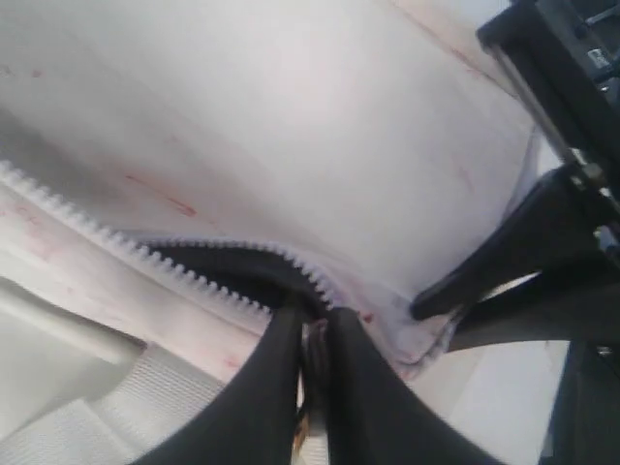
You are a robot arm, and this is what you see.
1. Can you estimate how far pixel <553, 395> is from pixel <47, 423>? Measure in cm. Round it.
35cm
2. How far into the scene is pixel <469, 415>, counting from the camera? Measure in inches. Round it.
13in
